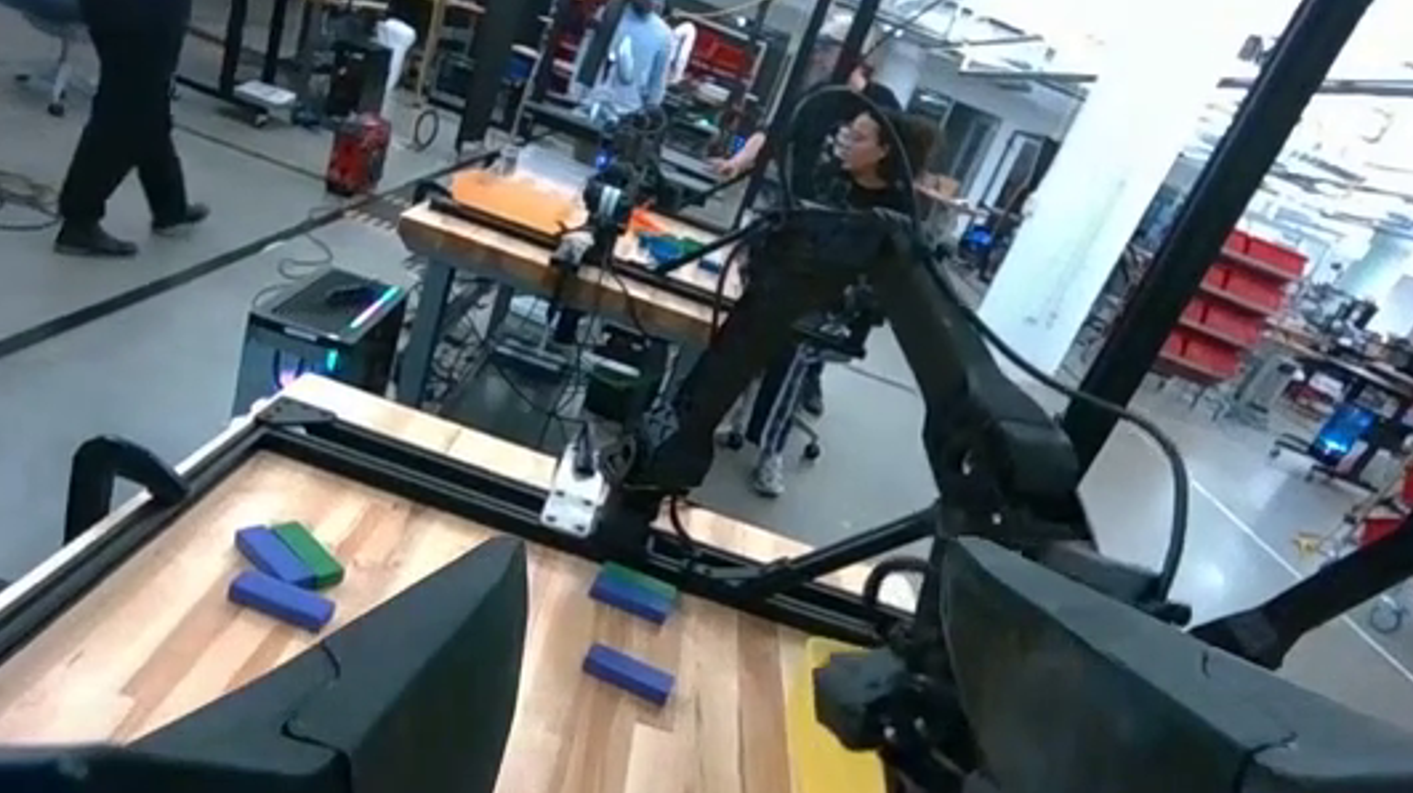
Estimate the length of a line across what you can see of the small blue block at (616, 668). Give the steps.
Real size: about 7.4 cm
Edges: (587, 655), (669, 692)
Size in pixels = sqrt((669 - 587)^2 + (692 - 655)^2) = 90 px
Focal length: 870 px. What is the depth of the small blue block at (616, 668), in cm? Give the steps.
Depth = focal length * real size / size in pixels = 870 * 7.4 / 90 = 71.5 cm
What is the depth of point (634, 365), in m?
3.020
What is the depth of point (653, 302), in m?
1.780
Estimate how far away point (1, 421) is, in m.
2.059
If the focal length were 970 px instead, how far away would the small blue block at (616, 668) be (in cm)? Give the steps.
Depth = focal length * real size / size in pixels = 970 * 7.4 / 90 = 79.8 cm
